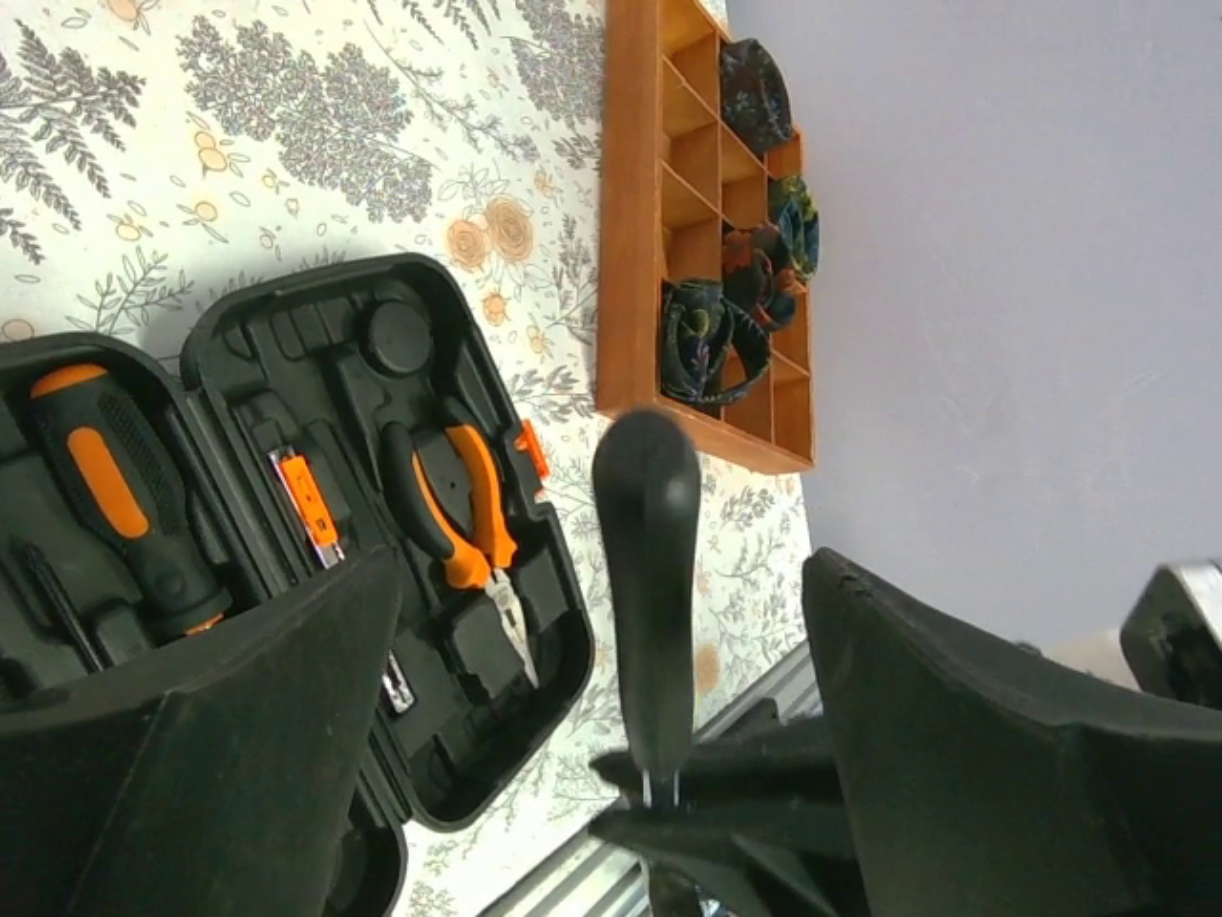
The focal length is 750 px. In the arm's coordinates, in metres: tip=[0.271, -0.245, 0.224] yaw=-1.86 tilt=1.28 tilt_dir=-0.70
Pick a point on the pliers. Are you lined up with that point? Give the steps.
Pliers: at (478, 562)
Where the gripper would land, going straight down: (180, 579)
Gap right in the image ~ 0.141 m
Gap up in the image ~ 0.014 m
Image right, in the arm's axes = (cos(yaw), sin(yaw)) = (cos(-1.86), sin(-1.86)) = (-0.285, -0.958)
Image up, in the arm's axes = (-sin(yaw), cos(yaw)) = (0.958, -0.285)
Move = gap right * image right + gap up * image up = 0.141 * (-0.285, -0.958) + 0.014 * (0.958, -0.285) = (-0.027, -0.139) m
Goal = tip + move = (0.271, -0.245) + (-0.027, -0.139) = (0.244, -0.384) m
Length of the move = sqrt((-0.027)**2 + (-0.139)**2) = 0.142 m
Lined up (within 0.02 m)? 0.142 >= 0.02, so no
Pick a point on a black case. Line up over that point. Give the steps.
Black case: at (260, 390)
Where the gripper would land, going straight down: (180, 579)
Gap right in the image ~ 0.029 m
Gap up in the image ~ 0.078 m
Image right, in the arm's axes = (cos(yaw), sin(yaw)) = (cos(-1.86), sin(-1.86)) = (-0.285, -0.958)
Image up, in the arm's axes = (-sin(yaw), cos(yaw)) = (0.958, -0.285)
Move = gap right * image right + gap up * image up = 0.029 * (-0.285, -0.958) + 0.078 * (0.958, -0.285) = (0.066, -0.050) m
Goal = tip + move = (0.271, -0.245) + (0.066, -0.050) = (0.337, -0.295) m
Length of the move = sqrt(0.066**2 + (-0.050)**2) = 0.083 m
Lined up to begin with (within 0.02 m)? 0.083 >= 0.02, so no
